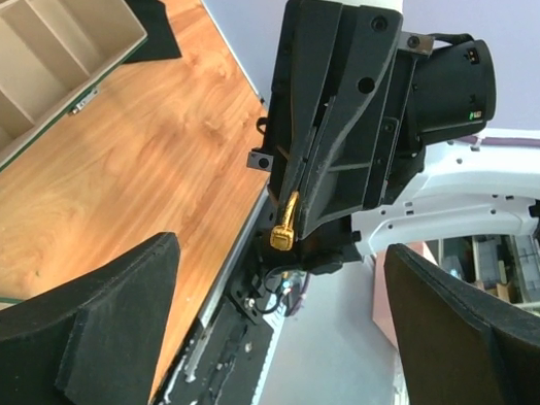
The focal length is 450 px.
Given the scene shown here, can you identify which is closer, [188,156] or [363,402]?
[188,156]

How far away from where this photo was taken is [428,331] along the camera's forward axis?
0.10 m

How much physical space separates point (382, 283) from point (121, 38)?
0.72 metres

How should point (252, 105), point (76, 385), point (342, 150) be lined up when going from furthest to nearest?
1. point (252, 105)
2. point (342, 150)
3. point (76, 385)

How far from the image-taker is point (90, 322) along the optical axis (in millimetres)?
83

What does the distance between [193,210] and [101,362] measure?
1.446 ft

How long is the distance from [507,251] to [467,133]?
4.40 meters

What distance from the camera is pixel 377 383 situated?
829 mm

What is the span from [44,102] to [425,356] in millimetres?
388

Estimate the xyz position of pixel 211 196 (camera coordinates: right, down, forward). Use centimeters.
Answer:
(-7.3, -0.8, 56.2)

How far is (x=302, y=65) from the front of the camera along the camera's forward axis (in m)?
0.21

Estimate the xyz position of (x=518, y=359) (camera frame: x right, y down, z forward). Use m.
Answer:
(0.036, 0.022, 0.063)

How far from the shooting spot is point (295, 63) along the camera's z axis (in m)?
0.21

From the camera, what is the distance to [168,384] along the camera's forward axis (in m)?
0.43

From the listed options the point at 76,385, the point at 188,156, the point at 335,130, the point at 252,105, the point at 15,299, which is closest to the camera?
the point at 76,385

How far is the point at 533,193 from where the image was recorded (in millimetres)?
399

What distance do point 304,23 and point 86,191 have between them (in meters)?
0.28

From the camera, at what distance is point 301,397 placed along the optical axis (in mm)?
614

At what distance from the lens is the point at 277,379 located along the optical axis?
57.9cm

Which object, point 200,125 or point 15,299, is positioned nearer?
point 15,299

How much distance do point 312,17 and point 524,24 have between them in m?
0.57

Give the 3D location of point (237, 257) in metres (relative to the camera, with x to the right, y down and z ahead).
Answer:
(-0.041, 0.069, 0.572)
